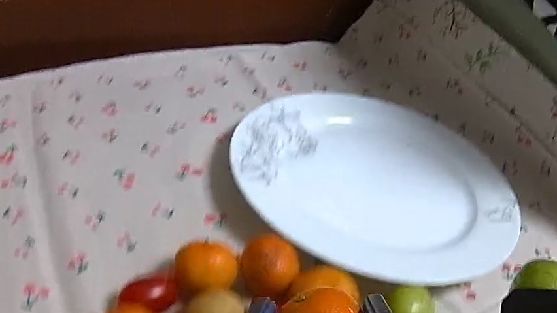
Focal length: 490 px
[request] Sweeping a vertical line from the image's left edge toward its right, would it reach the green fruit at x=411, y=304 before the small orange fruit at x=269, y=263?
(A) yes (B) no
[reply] B
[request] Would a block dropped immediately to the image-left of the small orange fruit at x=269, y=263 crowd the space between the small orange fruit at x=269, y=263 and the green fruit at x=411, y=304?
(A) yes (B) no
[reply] B
